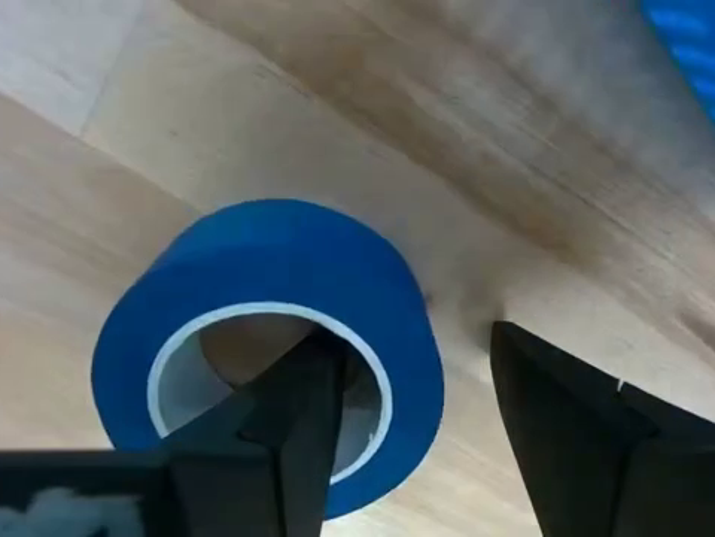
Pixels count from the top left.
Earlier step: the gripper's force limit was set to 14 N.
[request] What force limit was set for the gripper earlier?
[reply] The force limit was set to 14 N.
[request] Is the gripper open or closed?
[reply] The gripper is open, with its two fingers apart.
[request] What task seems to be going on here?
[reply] Picking up a roll of tape
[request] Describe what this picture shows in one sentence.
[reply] A close-up from a gripper's camera shows two black fingers, one of them reaching into the hole of a blue roll of tape on a light wooden surface.
[request] The blue tape roll seen at <265, 336>: more than 7 cm from the lens or not? Yes or no?
[reply] Yes
